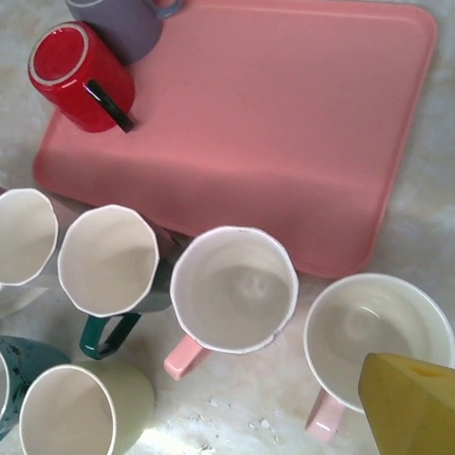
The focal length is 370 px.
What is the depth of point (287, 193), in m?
0.352
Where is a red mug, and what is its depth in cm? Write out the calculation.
Location: (75, 71)
Opposite edges: (42, 37), (132, 127)
Size in pixels = sqrt((132 - 42)^2 + (127 - 37)^2) = 127 px
Physical size ≈ 12.7 cm
Depth = focal length * physical size / size in pixels = 370 * 12.7 / 127 = 37.0 cm
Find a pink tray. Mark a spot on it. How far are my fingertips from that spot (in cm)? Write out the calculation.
Where the fingertips would meet: at (178, 372), depth ≈ 9.3 cm
Pink tray: at (275, 104), depth ≈ 37.5 cm
Ahead = object depth - fingertip depth = 37.5 - 9.3 = 28.2 cm
Right of the fingertips ≈ 10.0 cm
Down from the fingertips ≈ -16.3 cm
Total distance = sqrt(ahead^2 + right^2 + down^2) = sqrt(28.2^2 + 10.0^2 + (-16.3)^2) = 34.1 cm
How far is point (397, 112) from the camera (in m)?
0.335
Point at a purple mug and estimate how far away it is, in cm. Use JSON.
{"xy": [128, 24], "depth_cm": 39.6}
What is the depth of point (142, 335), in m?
0.372
